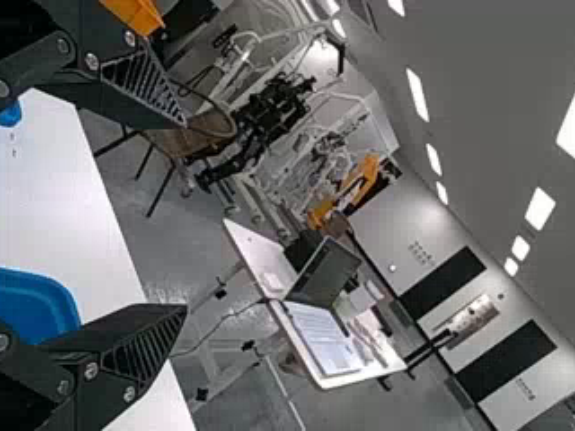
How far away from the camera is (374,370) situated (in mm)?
1415

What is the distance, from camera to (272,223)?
181.88 inches

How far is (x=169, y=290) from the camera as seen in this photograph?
7.009ft

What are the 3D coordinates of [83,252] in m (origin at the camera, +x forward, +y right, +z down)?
(0.513, -0.255, 0.046)

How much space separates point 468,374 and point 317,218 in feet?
15.587

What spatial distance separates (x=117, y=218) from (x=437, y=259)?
7127 millimetres

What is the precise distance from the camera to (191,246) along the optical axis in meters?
2.677

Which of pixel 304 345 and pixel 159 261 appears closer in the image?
pixel 304 345

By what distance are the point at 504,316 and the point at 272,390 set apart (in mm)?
7209

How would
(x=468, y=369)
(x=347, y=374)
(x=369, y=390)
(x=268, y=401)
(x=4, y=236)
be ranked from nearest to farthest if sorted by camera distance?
1. (x=4, y=236)
2. (x=347, y=374)
3. (x=268, y=401)
4. (x=369, y=390)
5. (x=468, y=369)

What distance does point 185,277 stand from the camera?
2.358 m

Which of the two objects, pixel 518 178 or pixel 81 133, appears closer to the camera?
pixel 81 133

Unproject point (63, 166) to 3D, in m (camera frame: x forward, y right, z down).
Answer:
(0.608, -0.331, -0.074)

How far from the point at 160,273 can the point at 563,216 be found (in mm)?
4232

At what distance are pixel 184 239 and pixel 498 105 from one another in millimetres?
3227

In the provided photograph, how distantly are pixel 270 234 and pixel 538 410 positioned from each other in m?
7.089

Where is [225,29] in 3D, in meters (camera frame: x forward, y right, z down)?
(4.622, -0.716, -2.182)

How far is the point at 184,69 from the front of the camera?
4760 mm

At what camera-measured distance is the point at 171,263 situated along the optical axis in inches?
92.62

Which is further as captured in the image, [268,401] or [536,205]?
[536,205]

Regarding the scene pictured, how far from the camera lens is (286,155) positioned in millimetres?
5495

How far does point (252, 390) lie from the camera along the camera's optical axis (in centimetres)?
204.7

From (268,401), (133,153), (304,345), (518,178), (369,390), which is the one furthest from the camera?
(518,178)
